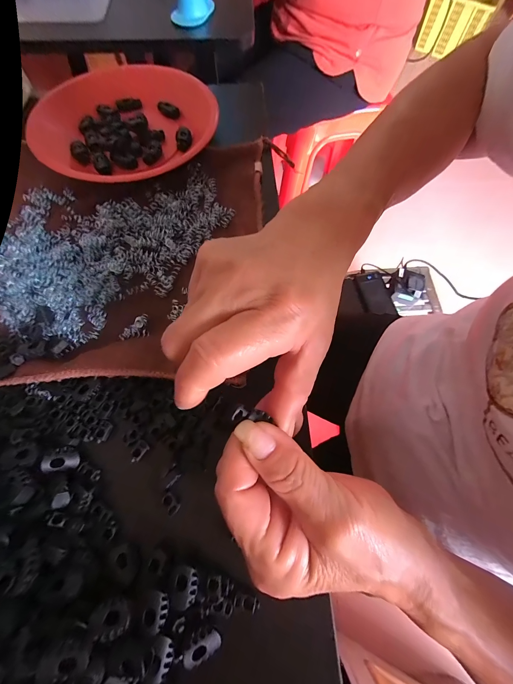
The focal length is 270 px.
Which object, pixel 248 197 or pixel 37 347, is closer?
pixel 37 347

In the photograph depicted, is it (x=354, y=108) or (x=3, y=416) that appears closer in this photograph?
(x=3, y=416)

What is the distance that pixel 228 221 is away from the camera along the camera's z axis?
10.73 inches

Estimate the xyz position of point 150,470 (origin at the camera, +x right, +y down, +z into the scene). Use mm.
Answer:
(-75, 90, 193)

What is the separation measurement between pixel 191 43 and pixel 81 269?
414 mm

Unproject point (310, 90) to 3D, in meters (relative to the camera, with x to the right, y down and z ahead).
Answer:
(0.139, -0.640, 0.699)

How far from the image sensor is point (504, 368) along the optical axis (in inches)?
7.59

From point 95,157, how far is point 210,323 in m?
0.29

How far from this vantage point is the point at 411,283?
0.72 metres

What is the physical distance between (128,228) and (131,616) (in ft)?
0.95

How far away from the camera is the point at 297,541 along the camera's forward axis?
0.13 m

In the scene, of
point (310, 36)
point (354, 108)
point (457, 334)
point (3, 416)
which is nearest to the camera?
point (3, 416)

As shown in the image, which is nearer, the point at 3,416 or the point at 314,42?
the point at 3,416

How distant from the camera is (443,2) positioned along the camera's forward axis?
1.59 metres

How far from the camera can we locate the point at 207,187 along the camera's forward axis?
0.28 meters

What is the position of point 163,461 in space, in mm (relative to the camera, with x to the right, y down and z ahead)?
(-66, 85, 195)

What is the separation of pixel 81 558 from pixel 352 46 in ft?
3.25

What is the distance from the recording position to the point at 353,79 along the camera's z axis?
685 millimetres

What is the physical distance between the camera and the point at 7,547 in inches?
6.12

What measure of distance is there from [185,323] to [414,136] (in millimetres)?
219

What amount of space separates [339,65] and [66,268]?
813mm

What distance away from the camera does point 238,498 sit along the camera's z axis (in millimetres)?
130

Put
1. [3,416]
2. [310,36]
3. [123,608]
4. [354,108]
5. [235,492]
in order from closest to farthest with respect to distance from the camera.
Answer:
[235,492] < [123,608] < [3,416] < [310,36] < [354,108]
